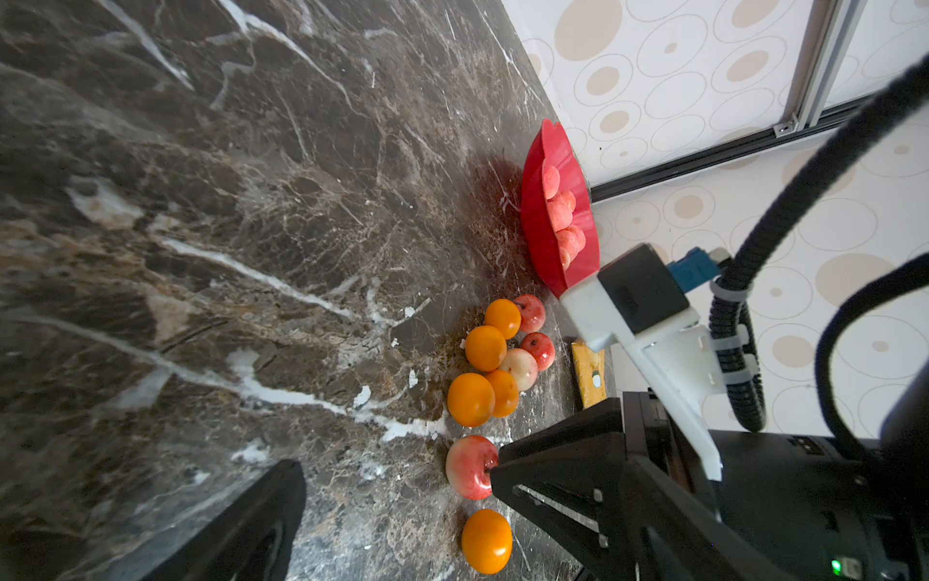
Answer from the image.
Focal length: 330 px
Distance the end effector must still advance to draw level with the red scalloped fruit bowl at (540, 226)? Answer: 28 cm
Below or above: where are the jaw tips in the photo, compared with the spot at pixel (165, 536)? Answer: Above
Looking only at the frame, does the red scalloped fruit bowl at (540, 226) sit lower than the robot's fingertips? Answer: No
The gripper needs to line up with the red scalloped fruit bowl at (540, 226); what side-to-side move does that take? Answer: Right by 9 cm
